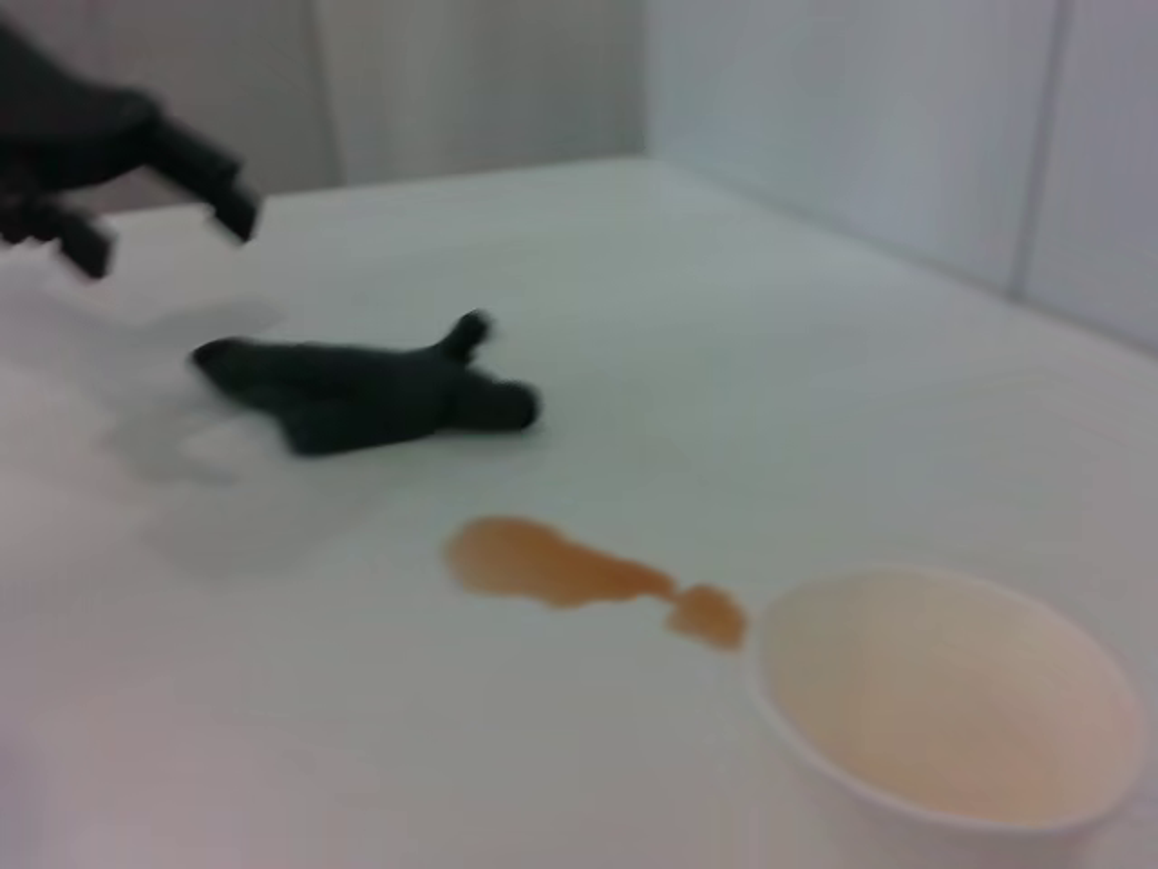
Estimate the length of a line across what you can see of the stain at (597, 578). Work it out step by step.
Actual span ≈ 11.0 cm
Opposite edges: (450, 545), (743, 611)
Span in pixels = √((743 - 450)² + (611 - 545)²) = 300 px
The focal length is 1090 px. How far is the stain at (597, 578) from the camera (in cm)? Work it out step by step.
Depth = focal length × actual span / span in pixels = 1090 × 11.0 / 300 = 40.0 cm
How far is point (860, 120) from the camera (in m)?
0.77
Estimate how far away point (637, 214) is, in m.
0.85
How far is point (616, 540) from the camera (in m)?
0.41
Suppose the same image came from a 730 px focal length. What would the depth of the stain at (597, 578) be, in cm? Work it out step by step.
Depth = focal length × actual span / span in pixels = 730 × 11.0 / 300 = 26.8 cm
